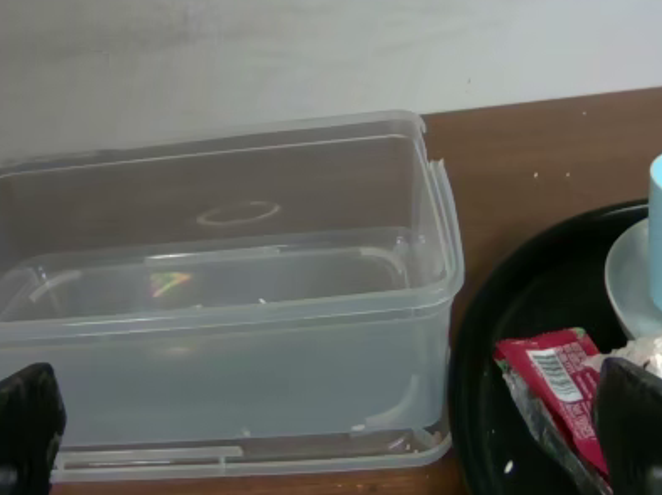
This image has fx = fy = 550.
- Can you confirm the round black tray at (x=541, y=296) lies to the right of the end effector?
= Yep.
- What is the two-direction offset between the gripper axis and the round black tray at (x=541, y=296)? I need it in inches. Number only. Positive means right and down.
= (5, 5)
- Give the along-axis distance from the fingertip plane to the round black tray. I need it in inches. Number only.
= 8
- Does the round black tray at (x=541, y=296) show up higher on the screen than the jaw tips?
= Yep.
